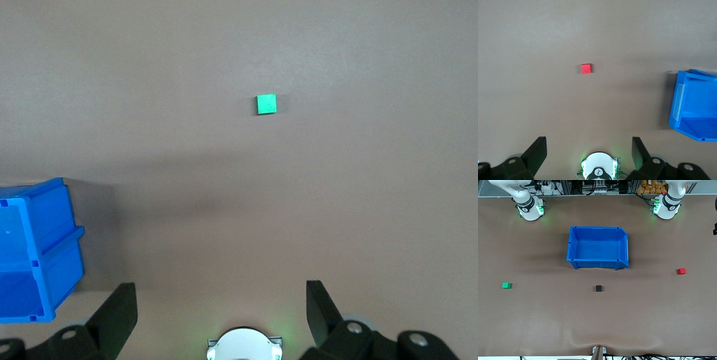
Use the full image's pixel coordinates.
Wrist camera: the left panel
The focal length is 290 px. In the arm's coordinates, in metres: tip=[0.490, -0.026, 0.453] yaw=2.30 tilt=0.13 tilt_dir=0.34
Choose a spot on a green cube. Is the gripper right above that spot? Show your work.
Green cube: pixel (266, 103)
Going straight down, the gripper lands at: (244, 157)
Offset right in the picture ≈ 0.043 m
Offset up in the picture ≈ 0.111 m
Picture right, in the arm's axes = (cos(yaw), sin(yaw)) = (cos(2.30), sin(2.30)) = (-0.666, 0.746)
Picture up, in the arm's axes = (-sin(yaw), cos(yaw)) = (-0.746, -0.666)
Move = offset right · picture right + offset up · picture up = 0.043 · (-0.666, 0.746) + 0.111 · (-0.746, -0.666) = (-0.111, -0.042) m
Goal = tip + move = (0.490, -0.026) + (-0.111, -0.042) = (0.379, -0.068) m
Length of the move = √((-0.111)² + (-0.042)²) = 0.119 m
Lined up (within 0.02 m)? 0.119 ≥ 0.02, so no
